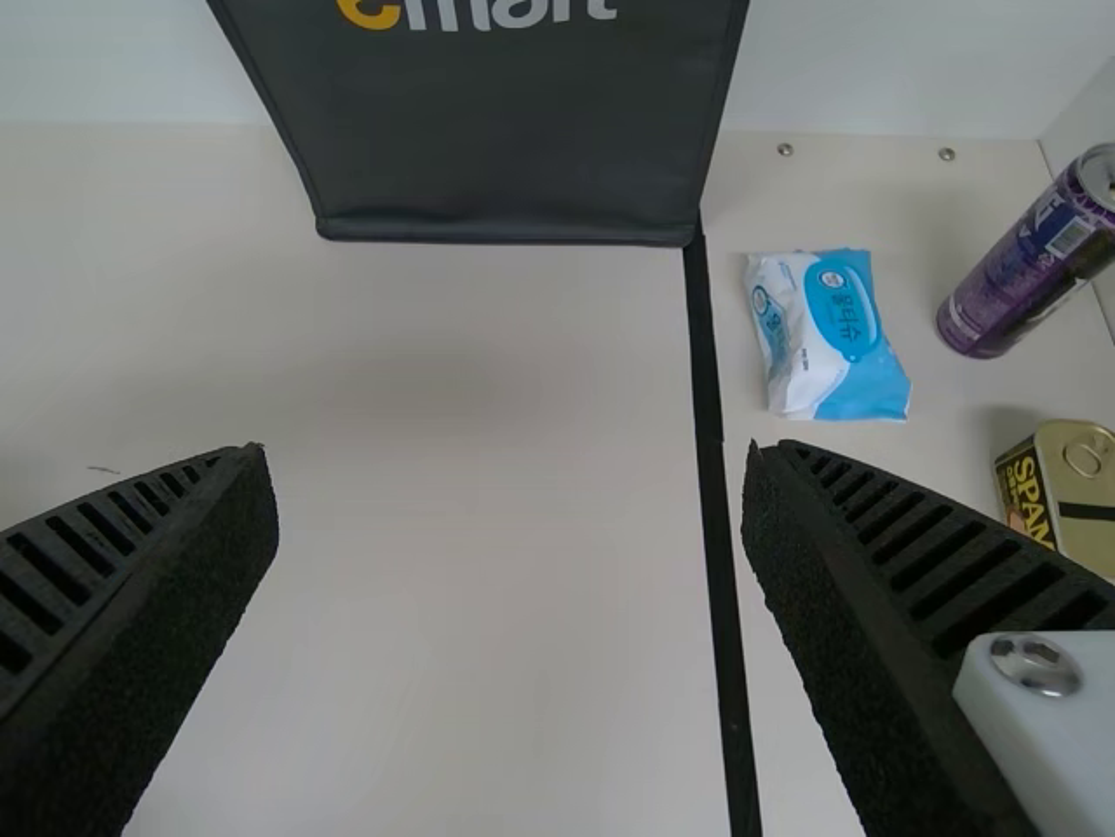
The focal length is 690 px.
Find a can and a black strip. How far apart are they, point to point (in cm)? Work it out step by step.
Can: pixel (1058, 244), depth ≈ 39.8 cm
Black strip: pixel (702, 339), depth ≈ 50.4 cm
Difference in the image plane ≈ 19.3 cm
Depth difference = 50.4 − 39.8 = 10.6 cm
Total distance = √(difference in the image plane² + depth difference²) = √(19.3² + 10.6²) = 22.0 cm
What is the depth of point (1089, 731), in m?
0.055
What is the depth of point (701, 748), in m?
0.389
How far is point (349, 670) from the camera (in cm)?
40.3
